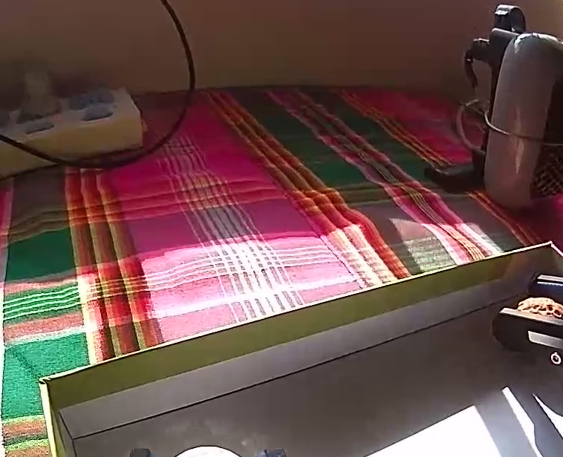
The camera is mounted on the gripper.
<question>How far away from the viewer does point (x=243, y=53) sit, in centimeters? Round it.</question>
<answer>44</answer>
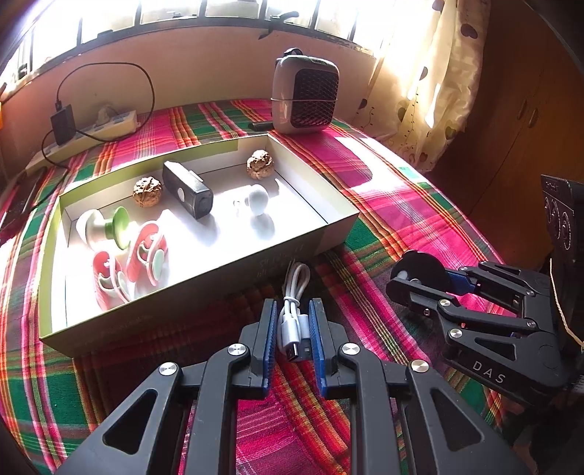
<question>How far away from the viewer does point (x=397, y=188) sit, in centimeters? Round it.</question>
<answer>29</answer>
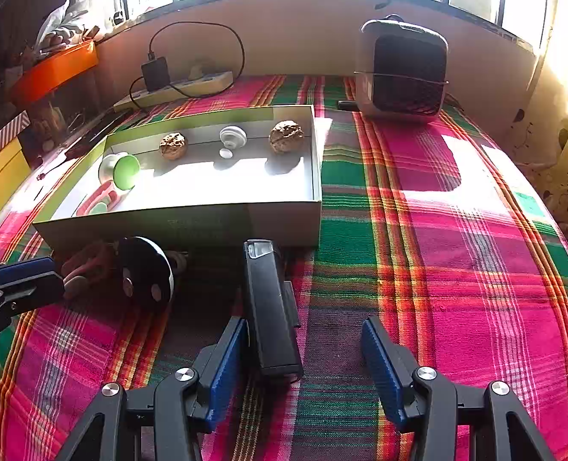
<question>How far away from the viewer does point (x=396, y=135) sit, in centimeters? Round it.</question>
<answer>26</answer>
